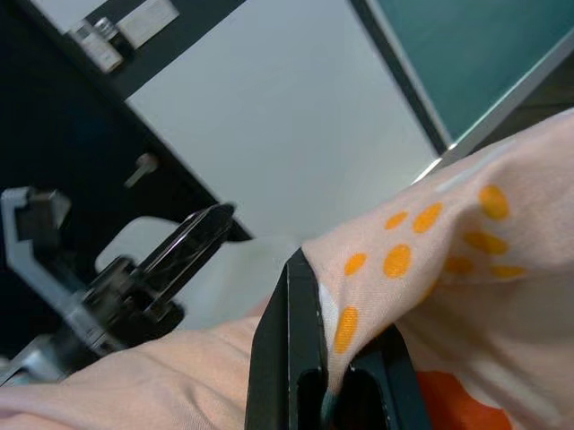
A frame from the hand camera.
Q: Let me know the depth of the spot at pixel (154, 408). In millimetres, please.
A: 88
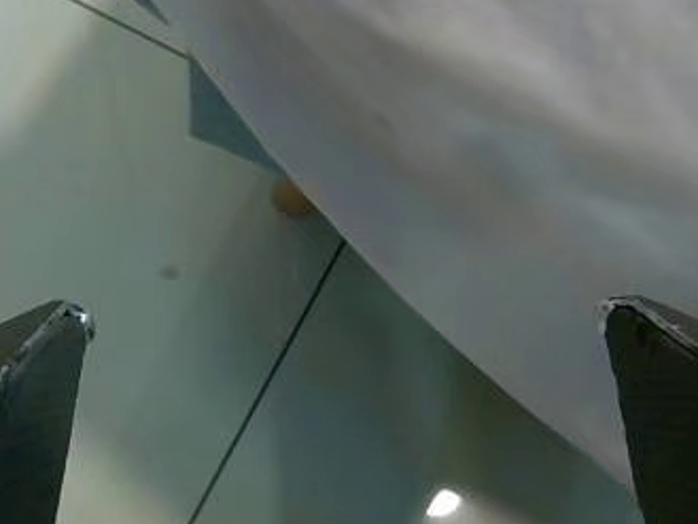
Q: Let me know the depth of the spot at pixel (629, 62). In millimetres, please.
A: 172
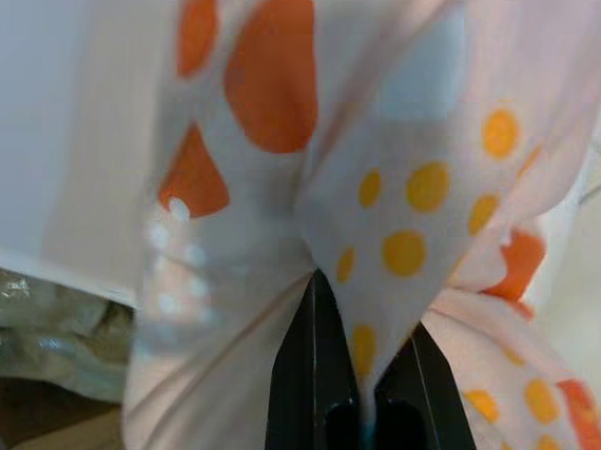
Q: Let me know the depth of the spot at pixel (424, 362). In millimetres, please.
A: 80
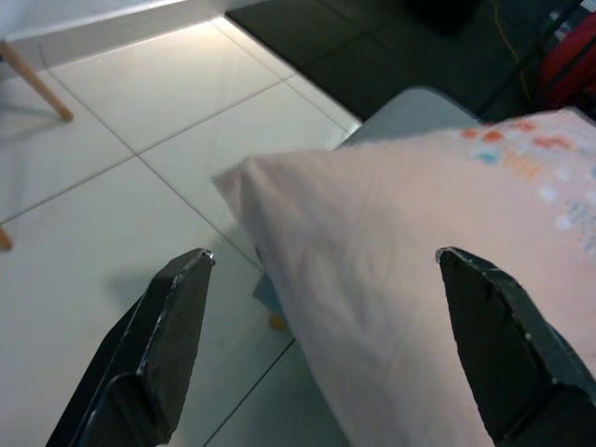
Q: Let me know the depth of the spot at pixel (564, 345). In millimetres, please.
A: 71
